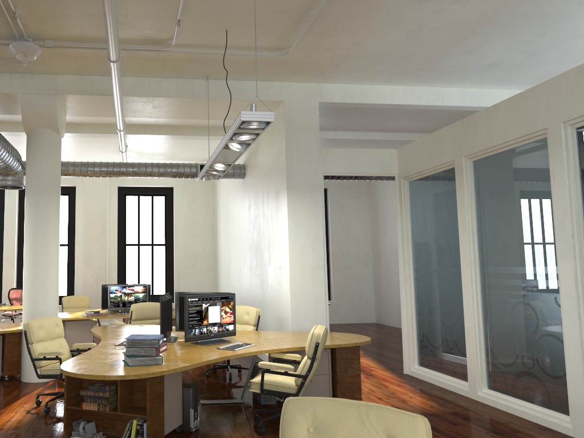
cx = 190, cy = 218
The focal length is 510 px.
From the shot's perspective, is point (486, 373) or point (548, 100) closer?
point (548, 100)

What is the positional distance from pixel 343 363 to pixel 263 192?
12.8ft

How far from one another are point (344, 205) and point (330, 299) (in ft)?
9.18

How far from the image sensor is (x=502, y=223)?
5.72 m

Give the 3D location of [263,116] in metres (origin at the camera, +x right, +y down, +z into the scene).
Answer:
(0.64, -0.91, 4.49)

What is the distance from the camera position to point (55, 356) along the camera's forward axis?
6.00 meters

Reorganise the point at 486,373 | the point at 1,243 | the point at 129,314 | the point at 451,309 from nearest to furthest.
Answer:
the point at 486,373 → the point at 451,309 → the point at 129,314 → the point at 1,243

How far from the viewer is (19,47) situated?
6149mm

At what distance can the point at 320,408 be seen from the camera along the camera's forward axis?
7.11ft

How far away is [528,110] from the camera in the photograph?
5239mm

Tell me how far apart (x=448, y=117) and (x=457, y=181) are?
396 centimetres

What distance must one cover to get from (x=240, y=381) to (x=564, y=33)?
20.0 ft

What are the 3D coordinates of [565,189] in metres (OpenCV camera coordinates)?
(3.54, -0.28, 4.79)

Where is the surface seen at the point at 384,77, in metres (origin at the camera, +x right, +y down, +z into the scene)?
(2.92, -2.13, 7.64)

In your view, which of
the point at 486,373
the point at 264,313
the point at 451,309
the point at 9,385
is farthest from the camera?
the point at 264,313

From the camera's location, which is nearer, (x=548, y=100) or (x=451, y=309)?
(x=548, y=100)

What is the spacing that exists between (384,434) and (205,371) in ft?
20.0

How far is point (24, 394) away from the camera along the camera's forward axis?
257 inches

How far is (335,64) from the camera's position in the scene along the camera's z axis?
7135 millimetres

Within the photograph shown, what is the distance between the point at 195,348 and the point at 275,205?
3497 mm

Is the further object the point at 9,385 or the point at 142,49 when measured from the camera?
the point at 9,385

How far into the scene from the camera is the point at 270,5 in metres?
5.53

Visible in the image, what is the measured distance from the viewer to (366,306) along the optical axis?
14700 millimetres
